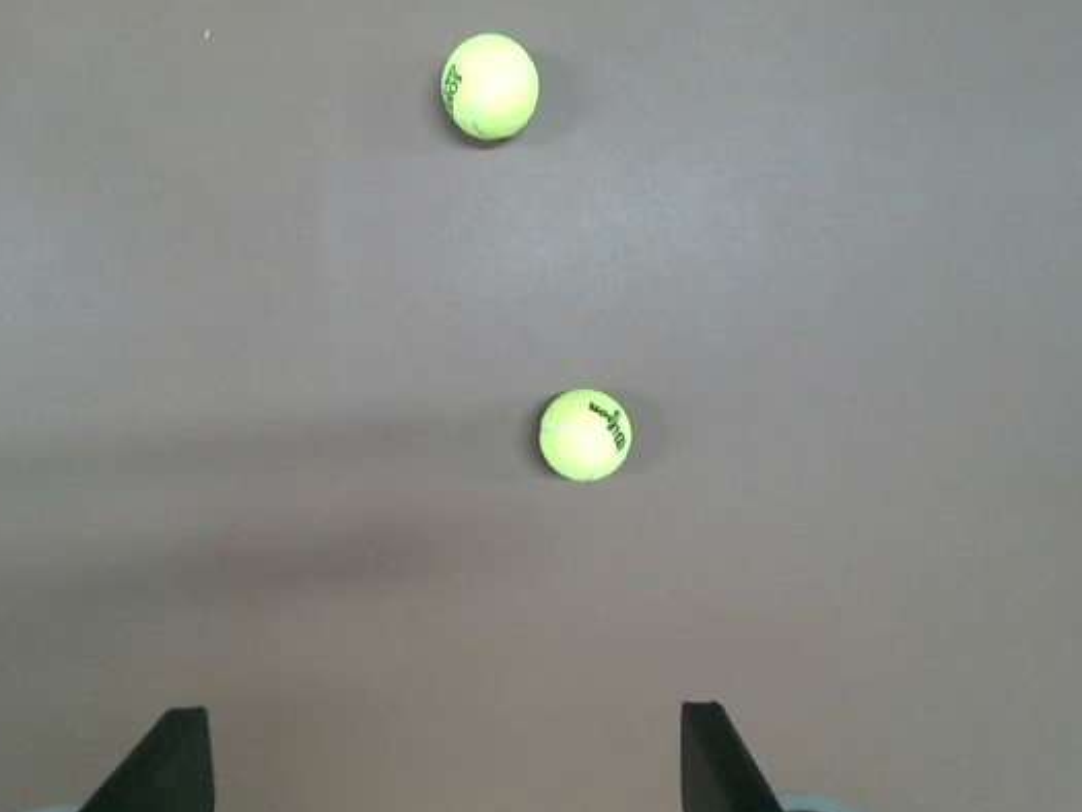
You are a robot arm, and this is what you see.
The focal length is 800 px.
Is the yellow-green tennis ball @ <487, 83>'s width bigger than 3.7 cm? Yes.
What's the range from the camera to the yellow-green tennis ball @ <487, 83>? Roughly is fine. Roughly 53 cm.
